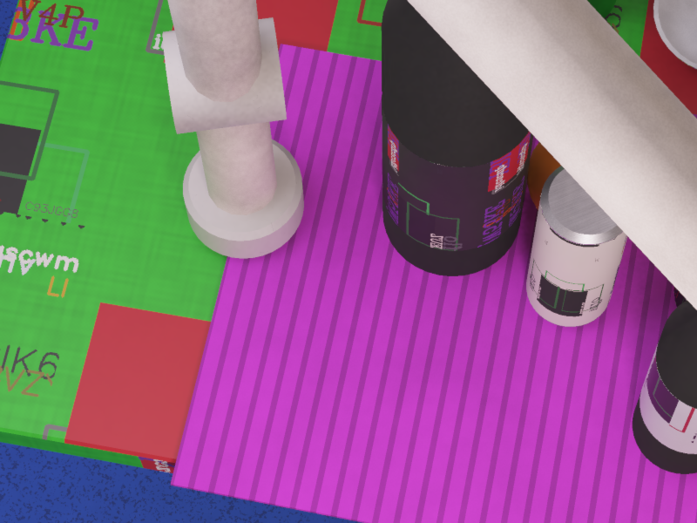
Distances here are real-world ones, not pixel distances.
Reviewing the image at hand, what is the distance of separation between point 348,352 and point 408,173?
0.145m

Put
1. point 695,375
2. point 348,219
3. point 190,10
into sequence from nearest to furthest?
point 190,10 → point 695,375 → point 348,219

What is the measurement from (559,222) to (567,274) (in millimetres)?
51

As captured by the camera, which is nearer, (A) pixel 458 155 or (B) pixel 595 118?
(B) pixel 595 118

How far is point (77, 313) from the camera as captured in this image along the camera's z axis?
122.0 cm

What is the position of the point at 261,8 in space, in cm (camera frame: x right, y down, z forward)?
(-5.8, -17.0, 130.5)

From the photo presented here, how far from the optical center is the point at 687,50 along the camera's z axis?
1279mm

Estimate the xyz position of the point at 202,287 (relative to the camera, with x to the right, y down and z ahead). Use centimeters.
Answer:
(-9.2, 1.6, 122.6)

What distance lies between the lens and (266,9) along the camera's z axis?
4.282 ft

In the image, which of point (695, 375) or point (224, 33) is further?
point (695, 375)

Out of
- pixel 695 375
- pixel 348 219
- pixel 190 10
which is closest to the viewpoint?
pixel 190 10

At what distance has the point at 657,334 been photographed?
1.204 metres

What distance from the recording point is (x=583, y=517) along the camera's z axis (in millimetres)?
1159

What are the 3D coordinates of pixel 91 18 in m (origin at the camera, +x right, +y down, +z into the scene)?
(-0.173, -0.163, 1.305)

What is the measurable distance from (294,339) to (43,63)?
260 mm

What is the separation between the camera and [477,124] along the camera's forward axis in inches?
40.70

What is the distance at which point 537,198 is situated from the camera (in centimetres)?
119.9

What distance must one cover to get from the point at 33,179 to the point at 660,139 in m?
0.688

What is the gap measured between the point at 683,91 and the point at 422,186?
24.7 centimetres

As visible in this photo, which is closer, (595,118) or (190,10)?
(595,118)

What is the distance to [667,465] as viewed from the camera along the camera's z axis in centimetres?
116.1

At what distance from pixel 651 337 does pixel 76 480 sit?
1033mm

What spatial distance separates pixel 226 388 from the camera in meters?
1.196
